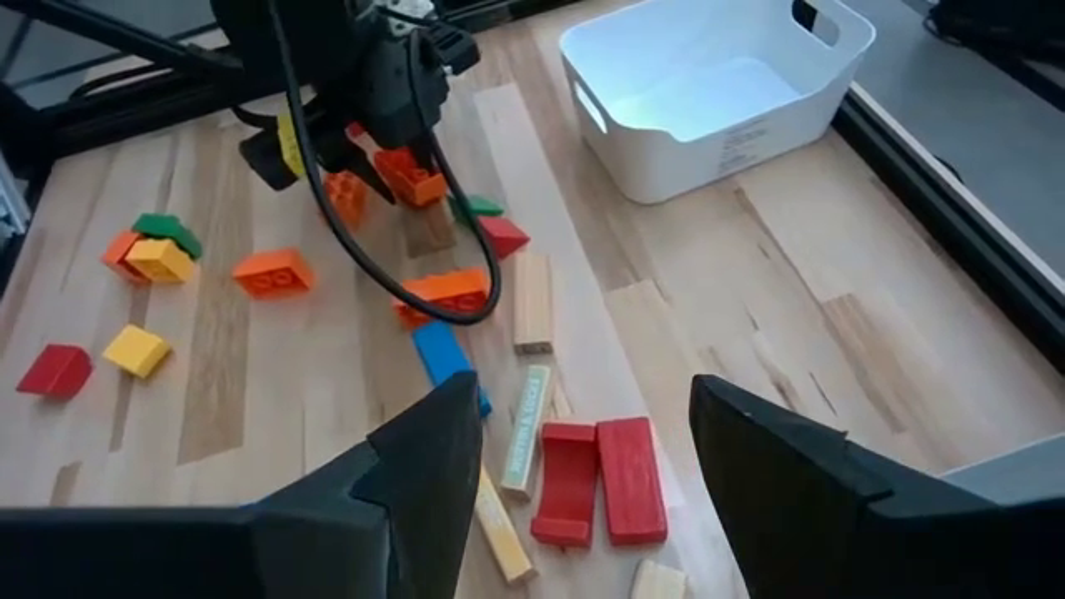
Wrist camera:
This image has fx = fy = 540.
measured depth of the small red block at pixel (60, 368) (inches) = 15.6
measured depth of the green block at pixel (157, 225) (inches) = 17.7
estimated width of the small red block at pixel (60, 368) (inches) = 1.5
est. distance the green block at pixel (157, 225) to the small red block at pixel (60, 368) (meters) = 0.130
